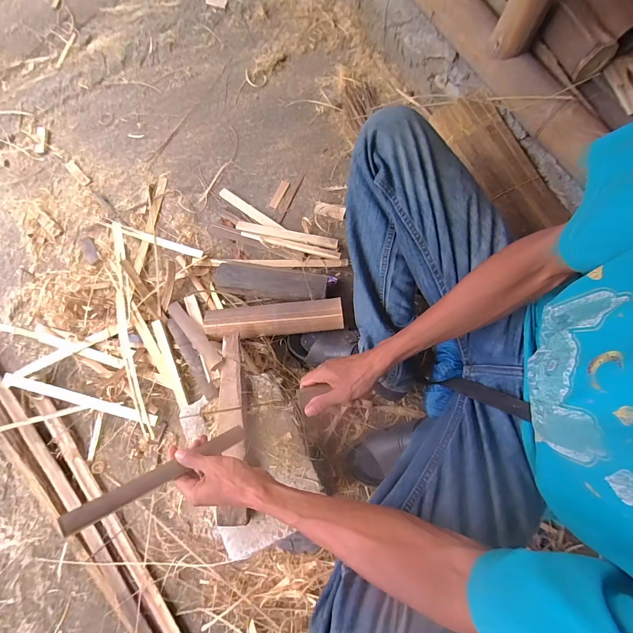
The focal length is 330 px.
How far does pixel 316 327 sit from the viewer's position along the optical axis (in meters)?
0.670

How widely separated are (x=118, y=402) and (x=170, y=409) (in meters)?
0.105

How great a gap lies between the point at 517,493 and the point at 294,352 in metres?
0.443

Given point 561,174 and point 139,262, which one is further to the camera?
point 139,262

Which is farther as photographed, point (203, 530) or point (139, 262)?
point (139, 262)

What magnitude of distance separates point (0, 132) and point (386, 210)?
41.59 inches

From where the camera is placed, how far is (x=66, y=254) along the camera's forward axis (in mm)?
799

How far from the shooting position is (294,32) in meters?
0.914

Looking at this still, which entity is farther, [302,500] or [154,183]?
[154,183]

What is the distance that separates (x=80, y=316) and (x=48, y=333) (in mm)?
86

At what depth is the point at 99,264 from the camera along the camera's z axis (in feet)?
2.609

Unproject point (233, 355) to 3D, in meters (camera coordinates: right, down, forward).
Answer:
(-0.155, 0.072, 0.617)

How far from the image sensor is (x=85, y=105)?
0.893m

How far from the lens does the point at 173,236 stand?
0.799m

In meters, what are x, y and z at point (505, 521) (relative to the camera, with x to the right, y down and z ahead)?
(0.216, 0.235, 0.379)

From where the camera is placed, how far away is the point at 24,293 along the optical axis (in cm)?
78.4

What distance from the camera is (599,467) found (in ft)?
0.871

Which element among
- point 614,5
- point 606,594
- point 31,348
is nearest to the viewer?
point 606,594

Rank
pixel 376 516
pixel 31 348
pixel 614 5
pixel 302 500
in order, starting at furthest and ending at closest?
pixel 31 348, pixel 614 5, pixel 302 500, pixel 376 516

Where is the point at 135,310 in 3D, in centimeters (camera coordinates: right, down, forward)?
(-41.1, -1.3, 75.0)

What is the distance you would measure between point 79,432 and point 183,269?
414 mm

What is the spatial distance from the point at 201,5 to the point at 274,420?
1.143 m

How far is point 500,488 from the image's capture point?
0.399 m
